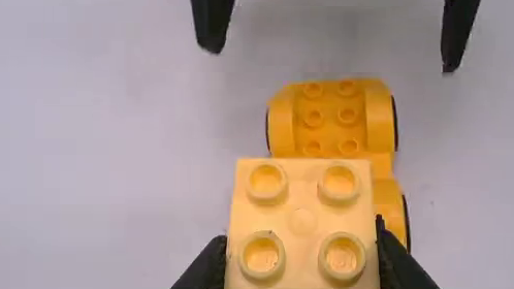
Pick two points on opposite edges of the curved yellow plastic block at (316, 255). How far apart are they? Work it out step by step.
True size ≈ 3.1 cm
Opposite edges: (227, 255), (377, 255)
Apparent size = 377 - 227 = 150 px
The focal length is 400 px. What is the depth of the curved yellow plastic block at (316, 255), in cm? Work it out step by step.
Depth = focal length * true size / apparent size = 400 * 3.1 / 150 = 8.3 cm
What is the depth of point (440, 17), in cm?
23.9
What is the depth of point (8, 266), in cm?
19.5
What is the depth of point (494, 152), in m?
0.189
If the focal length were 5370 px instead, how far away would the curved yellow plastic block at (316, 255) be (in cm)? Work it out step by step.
Depth = focal length * true size / apparent size = 5370 * 3.1 / 150 = 111.0 cm
